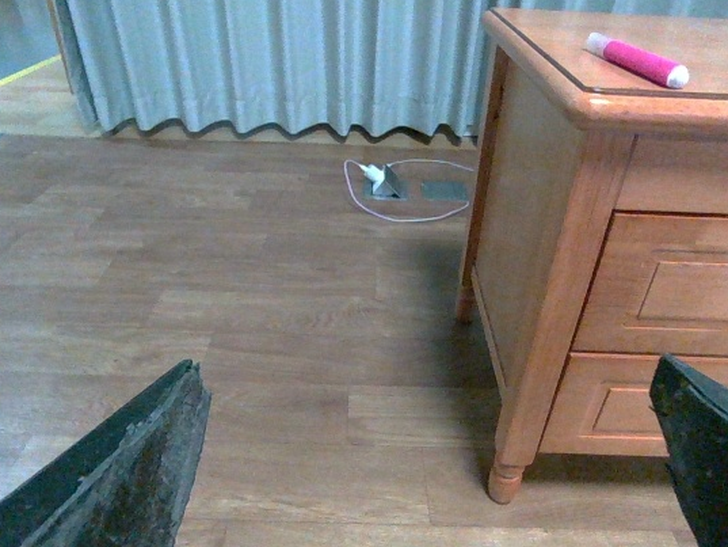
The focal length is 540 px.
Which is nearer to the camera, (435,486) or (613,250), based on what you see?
(613,250)

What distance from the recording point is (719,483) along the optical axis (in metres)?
0.08

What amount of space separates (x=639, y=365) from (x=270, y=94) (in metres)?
1.38

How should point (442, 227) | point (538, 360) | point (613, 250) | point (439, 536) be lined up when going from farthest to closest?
point (442, 227) → point (439, 536) → point (538, 360) → point (613, 250)

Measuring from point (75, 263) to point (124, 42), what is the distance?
73.6 centimetres

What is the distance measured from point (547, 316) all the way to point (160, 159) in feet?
4.45

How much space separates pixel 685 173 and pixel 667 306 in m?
0.13

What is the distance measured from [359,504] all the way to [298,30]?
129.8 cm

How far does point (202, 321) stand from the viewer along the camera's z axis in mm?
966

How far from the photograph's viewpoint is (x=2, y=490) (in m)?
0.68

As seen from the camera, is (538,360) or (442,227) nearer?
(538,360)

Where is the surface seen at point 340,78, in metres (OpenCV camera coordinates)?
(-0.067, -0.573, 1.586)

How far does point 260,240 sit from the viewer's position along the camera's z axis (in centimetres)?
119.6

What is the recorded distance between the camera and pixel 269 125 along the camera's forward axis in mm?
1709

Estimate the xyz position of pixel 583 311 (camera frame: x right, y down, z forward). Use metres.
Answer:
(0.198, 0.034, 0.484)

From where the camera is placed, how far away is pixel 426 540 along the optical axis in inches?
24.93

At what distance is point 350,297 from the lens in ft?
3.39

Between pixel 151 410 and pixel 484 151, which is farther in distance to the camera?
pixel 484 151

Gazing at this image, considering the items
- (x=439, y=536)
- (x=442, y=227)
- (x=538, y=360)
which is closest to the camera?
(x=538, y=360)

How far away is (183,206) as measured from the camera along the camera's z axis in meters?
1.31

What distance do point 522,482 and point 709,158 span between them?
47.4 centimetres

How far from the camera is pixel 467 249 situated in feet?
2.92

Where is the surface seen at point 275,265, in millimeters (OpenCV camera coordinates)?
(-181, -17, 1116)
